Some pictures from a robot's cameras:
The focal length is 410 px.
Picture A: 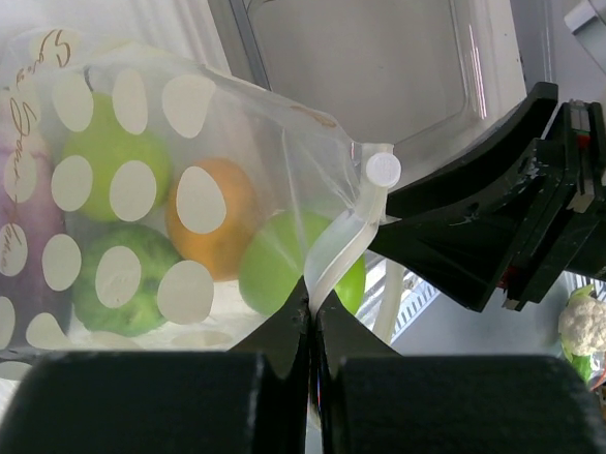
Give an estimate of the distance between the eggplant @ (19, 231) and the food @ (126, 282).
They're about 93 mm apart.
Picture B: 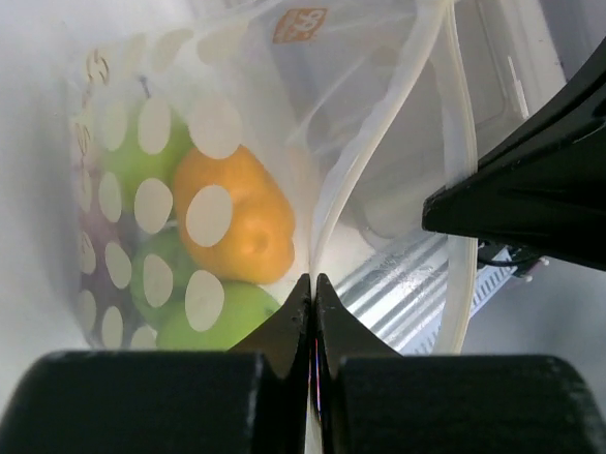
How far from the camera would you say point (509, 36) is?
557 mm from the camera.
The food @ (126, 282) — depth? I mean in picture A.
244 mm.
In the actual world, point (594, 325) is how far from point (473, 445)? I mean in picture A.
They're about 895 mm apart.
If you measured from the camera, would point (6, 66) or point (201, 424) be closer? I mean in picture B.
The nearer one is point (201, 424).
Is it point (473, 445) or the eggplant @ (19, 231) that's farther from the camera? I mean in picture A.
The eggplant @ (19, 231).
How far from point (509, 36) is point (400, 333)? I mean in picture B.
roughly 439 mm
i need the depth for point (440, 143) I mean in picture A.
It's 515 mm away.
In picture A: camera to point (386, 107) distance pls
That's 455 mm.
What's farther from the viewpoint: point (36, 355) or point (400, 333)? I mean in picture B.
Point (400, 333), it's more distant.
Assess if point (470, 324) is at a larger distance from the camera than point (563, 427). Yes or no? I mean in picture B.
yes
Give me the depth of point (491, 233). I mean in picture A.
Roughly 204 mm.
